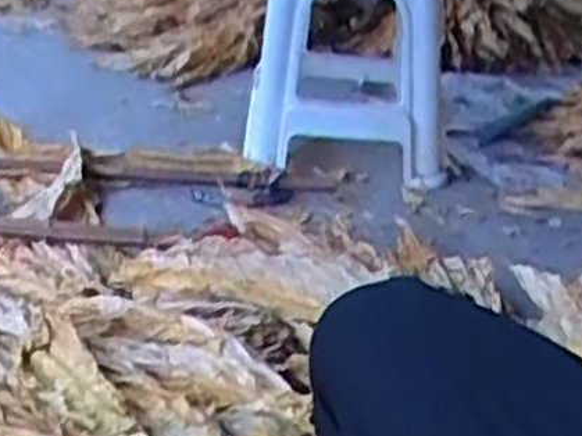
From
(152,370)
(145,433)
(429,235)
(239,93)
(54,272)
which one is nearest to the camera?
(145,433)

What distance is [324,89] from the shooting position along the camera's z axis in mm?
2390

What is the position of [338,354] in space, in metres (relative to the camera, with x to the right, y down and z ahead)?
(0.029, 0.082, 0.580)

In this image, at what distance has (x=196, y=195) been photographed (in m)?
1.754

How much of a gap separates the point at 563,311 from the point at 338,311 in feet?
2.549

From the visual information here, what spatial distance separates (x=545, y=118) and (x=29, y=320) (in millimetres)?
1457

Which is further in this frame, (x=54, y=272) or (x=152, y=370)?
(x=54, y=272)

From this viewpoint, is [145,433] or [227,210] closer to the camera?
[145,433]

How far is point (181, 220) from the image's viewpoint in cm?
167.3

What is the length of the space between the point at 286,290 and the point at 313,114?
77.4cm

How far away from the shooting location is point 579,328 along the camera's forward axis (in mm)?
1248

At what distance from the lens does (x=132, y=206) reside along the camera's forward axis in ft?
5.617

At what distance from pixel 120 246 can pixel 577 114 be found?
3.475ft

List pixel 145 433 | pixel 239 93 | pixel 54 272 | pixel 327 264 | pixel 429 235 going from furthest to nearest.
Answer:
pixel 239 93 > pixel 429 235 > pixel 54 272 > pixel 327 264 > pixel 145 433

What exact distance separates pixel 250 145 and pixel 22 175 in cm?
43.5

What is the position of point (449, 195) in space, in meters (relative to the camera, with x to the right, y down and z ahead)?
(0.306, -0.044, 1.844)

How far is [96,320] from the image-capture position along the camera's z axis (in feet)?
3.479

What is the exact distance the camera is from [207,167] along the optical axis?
6.025ft

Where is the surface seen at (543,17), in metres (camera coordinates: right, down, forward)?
(0.713, -0.567, 2.676)

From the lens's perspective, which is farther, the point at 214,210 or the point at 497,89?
the point at 497,89

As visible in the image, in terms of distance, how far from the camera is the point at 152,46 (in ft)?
8.606

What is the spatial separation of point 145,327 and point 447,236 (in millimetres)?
746

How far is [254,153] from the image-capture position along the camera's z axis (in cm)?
188.8
